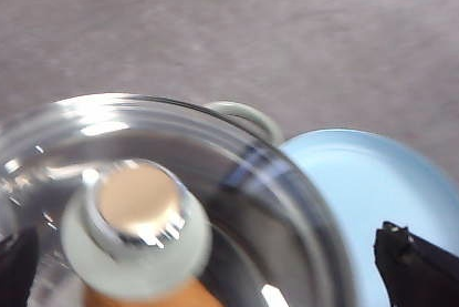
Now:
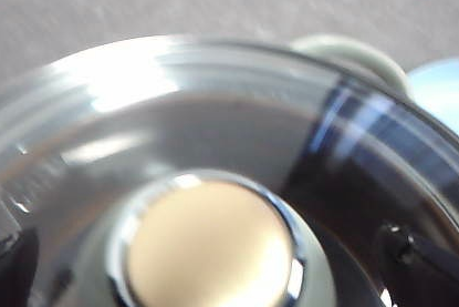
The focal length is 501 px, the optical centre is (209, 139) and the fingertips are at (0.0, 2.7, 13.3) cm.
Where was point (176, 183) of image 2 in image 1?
[126, 164]
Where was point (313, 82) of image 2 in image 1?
[217, 130]
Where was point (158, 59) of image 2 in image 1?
[116, 105]
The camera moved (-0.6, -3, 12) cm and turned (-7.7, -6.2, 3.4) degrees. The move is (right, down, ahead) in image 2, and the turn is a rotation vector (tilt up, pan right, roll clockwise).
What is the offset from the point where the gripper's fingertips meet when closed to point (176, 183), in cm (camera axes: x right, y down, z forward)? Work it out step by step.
In image 1: (126, 164)
Lens distortion: small
With the camera's turn undone = (126, 164) rotated by (7.7, 6.2, -3.4) degrees = (180, 100)
Disparity in y = 100 - 183 = -83 px
Pixels from centre = 100 - 139 = -39 px
Depth = (focal length * move down - pixels from centre * move ahead) / disparity = (501 * (-3) - (-39) * 12) / (-83) = (-1503 - (-468)) / (-83) = -1035 / (-83) = 12.5 cm
Right of the camera = (x - centre x) * depth / focal length = (176 - 209) * 12.5 / 501 = -0.8 cm
Down from the camera = (y - centre y) * depth / focal length = (183 - 139) * 12.5 / 501 = 1.1 cm
From the fingertips = (right, down, depth) - fingertips = (-0.8, 1.1, 12.5) - (0.0, 2.7, 13.3) = (-0.8, -1.6, -0.8) cm
Would closing now pinch that exact spot? no
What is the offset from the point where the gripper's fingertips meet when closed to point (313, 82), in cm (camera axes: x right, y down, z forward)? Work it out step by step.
In image 1: (217, 130)
Lens distortion: small
With the camera's turn undone = (217, 130) rotated by (7.7, 6.2, -3.4) degrees = (269, 60)
Disparity in x = 269 - 313 = -44 px
Pixels from centre = 269 - 209 = 60 px
Depth = (focal length * move right - pixels from centre * move ahead) / disparity = (501 * (-0.6) - 60 * 12) / (-44) = (-300.6 - 720) / (-44) = -1020.6 / (-44) = 23.2 cm
Right of the camera = (x - centre x) * depth / focal length = (313 - 209) * 23.2 / 501 = 4.8 cm
Down from the camera = (y - centre y) * depth / focal length = (82 - 139) * 23.2 / 501 = -2.6 cm
From the fingertips = (right, down, depth) - fingertips = (4.8, -2.6, 23.2) - (0.0, 2.7, 13.3) = (4.8, -5.3, 9.9) cm
Would closing now pinch that exact spot? no
